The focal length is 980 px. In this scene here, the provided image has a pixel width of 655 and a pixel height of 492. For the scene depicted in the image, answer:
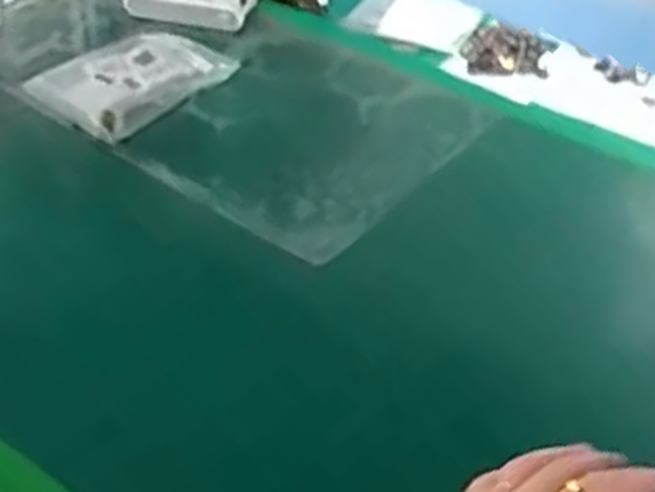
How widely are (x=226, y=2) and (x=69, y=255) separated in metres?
0.261

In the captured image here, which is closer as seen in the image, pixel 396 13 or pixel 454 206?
pixel 454 206

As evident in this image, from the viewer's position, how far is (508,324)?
774 mm

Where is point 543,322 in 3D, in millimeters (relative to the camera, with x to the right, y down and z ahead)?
(171, 61, 774)

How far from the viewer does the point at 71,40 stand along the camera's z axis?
812 mm

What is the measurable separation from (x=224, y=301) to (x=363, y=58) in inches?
9.61

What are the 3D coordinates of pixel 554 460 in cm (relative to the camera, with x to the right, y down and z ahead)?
(11.1, 10.4, 47.7)

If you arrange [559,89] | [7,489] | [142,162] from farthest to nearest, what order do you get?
[559,89] → [142,162] → [7,489]

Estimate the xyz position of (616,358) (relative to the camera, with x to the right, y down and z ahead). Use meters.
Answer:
(0.225, 0.088, 0.758)

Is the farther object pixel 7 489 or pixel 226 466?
pixel 226 466

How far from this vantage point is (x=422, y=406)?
2.576ft

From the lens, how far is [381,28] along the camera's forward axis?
2.888ft

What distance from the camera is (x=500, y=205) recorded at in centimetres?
74.5

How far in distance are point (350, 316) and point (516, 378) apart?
0.475 feet

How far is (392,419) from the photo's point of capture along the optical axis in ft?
2.578

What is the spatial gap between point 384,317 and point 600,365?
17.3 centimetres

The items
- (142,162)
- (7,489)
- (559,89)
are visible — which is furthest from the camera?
(559,89)

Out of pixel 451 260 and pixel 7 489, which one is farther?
pixel 451 260

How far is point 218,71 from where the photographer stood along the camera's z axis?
78.3 centimetres

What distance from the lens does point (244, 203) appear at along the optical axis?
2.259ft

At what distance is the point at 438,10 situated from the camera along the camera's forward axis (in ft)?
2.854

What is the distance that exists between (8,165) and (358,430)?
1.092 ft

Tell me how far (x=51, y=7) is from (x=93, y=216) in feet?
0.828
